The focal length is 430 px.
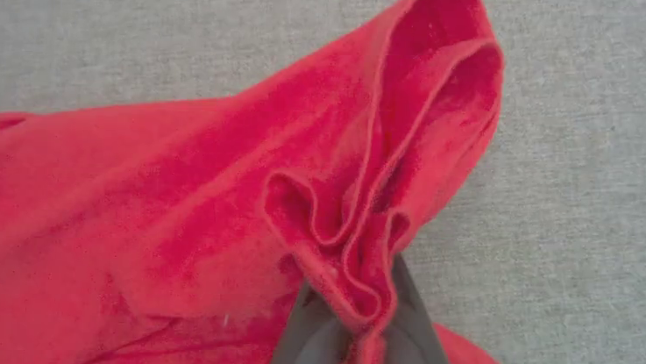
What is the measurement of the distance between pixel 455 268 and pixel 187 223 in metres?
0.082

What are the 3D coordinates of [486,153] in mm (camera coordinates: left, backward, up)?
(-53, -136, 9)

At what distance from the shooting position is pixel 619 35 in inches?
5.65

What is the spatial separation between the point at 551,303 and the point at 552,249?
16 mm

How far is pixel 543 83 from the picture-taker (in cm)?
14.2

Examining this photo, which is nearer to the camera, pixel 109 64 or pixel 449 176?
pixel 449 176

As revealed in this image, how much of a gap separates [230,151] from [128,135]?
0.036m

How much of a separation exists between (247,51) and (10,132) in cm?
8.4

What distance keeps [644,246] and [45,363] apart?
18.4 centimetres

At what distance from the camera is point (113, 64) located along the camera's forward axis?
162mm

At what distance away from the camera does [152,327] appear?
0.129 m

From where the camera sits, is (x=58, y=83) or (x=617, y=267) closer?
(x=617, y=267)

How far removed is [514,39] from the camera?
147 mm

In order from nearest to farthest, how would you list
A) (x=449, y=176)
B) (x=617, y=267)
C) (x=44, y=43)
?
1. (x=449, y=176)
2. (x=617, y=267)
3. (x=44, y=43)

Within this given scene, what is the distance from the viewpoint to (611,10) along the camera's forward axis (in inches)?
5.77

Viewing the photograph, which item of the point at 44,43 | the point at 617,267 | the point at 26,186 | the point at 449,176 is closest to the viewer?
the point at 449,176

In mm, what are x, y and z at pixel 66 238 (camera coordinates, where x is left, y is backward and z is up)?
(81, -139, -18)

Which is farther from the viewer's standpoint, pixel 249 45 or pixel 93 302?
pixel 249 45

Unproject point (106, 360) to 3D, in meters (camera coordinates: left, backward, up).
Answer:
(0.066, -0.132, -0.055)

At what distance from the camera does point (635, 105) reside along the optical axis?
0.136 m

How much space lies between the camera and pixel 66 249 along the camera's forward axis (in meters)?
0.139

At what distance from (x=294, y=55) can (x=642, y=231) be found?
0.125 metres

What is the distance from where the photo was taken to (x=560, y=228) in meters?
0.128
